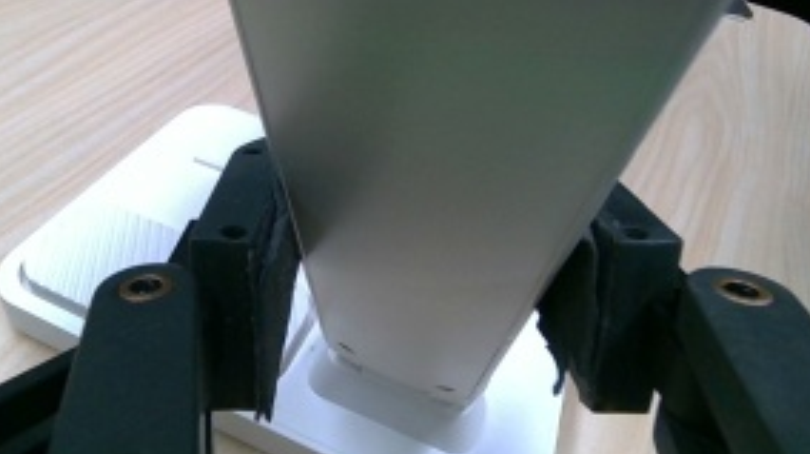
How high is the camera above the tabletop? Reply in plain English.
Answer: It's 172 mm up.
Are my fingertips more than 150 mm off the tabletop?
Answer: No
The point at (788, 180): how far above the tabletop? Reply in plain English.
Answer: Its height is 0 mm.
